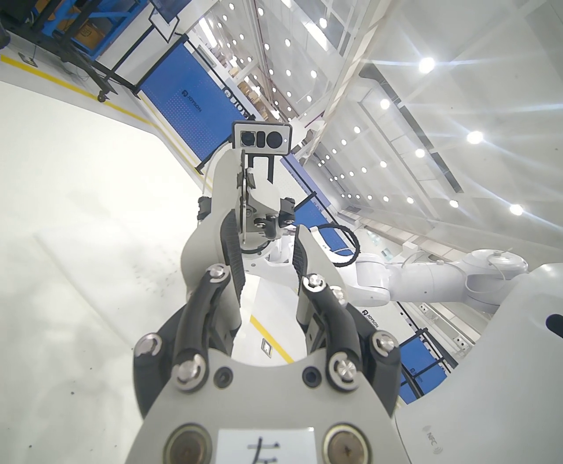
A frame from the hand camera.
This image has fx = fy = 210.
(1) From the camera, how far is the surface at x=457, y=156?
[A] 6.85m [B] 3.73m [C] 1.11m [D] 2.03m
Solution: [B] 3.73m
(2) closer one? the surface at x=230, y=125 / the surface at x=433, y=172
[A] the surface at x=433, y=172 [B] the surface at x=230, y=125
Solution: [B] the surface at x=230, y=125
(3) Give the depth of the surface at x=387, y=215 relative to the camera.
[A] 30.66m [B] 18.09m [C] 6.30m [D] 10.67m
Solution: [C] 6.30m
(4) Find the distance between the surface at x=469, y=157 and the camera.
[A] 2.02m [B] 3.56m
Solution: [B] 3.56m
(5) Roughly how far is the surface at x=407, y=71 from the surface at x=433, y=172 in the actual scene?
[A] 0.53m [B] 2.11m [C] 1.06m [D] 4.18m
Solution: [B] 2.11m
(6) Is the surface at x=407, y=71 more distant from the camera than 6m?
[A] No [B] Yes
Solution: [A] No
